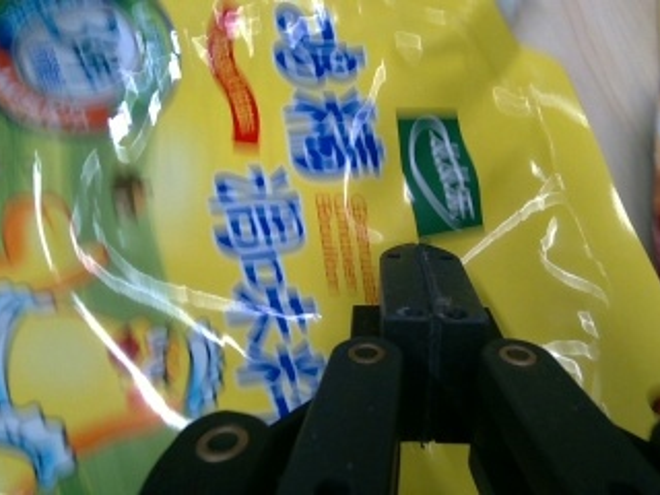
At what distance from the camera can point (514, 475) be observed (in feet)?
0.194

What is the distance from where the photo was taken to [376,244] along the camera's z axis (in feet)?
0.329

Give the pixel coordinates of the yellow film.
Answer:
[244, 207]

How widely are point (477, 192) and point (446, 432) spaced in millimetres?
54

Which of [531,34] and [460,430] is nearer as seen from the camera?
[460,430]

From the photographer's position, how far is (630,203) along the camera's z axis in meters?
0.108

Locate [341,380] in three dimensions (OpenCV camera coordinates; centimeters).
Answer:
(0.2, 1.9, 6.4)

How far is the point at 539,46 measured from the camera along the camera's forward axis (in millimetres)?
132

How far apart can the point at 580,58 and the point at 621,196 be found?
0.049 metres

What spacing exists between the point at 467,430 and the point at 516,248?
4.2cm

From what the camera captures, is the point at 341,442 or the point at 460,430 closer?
the point at 341,442

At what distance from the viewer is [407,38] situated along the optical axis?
115mm

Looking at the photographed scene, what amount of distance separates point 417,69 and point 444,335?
0.073m

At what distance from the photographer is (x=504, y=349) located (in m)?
0.069

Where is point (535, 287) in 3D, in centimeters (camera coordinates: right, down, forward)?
(4.5, 0.9, 9.4)

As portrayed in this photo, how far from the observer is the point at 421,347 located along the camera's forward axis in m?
0.073

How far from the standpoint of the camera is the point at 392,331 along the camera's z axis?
74mm

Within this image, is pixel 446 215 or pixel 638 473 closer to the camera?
pixel 638 473
